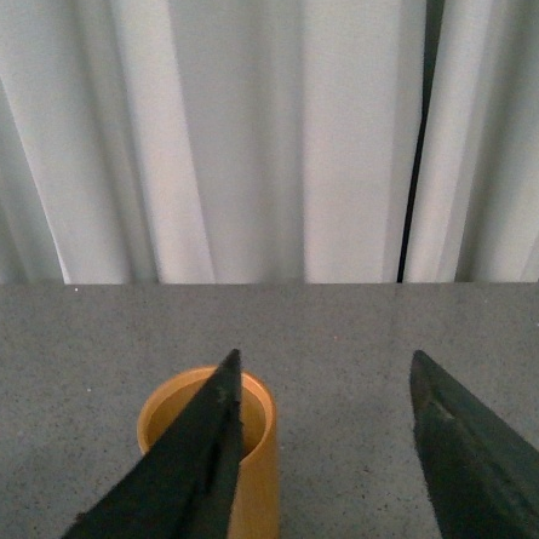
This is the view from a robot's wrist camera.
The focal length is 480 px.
[request] Do you know how far the fingertips are from the cup? Use m. Number only.
[reply] 0.246
